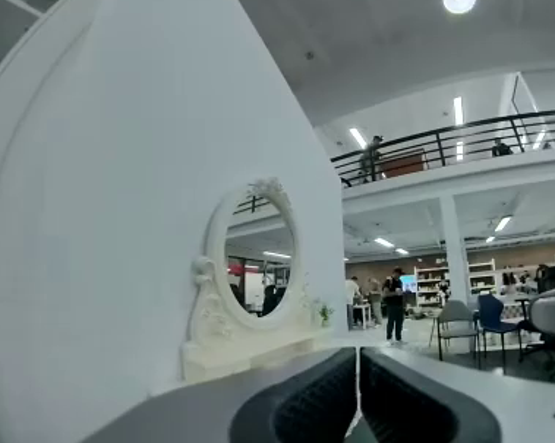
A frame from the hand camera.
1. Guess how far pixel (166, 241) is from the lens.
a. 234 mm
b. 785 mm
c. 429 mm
b.
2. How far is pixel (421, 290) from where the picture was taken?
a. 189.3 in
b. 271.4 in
a.
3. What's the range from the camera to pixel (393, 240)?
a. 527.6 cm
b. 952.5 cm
a.
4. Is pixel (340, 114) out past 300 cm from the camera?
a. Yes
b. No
a.
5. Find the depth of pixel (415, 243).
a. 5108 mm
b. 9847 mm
a.
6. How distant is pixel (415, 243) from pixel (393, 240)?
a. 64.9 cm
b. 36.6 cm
a.
